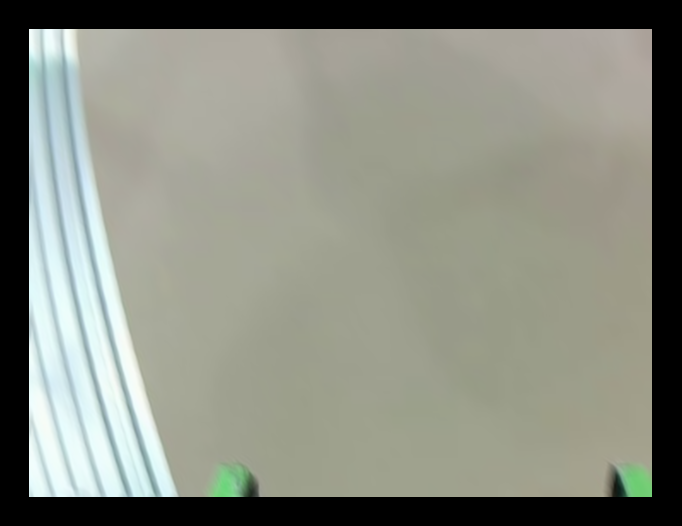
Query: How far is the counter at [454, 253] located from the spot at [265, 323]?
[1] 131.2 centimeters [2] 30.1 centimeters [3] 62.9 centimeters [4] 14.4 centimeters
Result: 4
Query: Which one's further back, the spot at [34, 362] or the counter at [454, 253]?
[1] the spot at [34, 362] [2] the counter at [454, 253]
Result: 1
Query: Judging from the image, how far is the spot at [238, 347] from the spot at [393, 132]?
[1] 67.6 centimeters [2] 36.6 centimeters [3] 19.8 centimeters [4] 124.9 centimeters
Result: 3
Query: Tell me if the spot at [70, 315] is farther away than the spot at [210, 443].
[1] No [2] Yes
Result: 2
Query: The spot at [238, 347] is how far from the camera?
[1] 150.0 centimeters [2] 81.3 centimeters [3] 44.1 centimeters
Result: 3
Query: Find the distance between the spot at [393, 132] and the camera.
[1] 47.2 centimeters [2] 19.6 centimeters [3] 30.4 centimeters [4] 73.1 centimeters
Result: 1
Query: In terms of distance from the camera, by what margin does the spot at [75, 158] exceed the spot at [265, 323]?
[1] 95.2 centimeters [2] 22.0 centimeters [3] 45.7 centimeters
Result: 2
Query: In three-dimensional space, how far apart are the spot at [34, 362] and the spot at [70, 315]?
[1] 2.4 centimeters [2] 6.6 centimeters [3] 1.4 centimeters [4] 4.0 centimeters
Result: 2
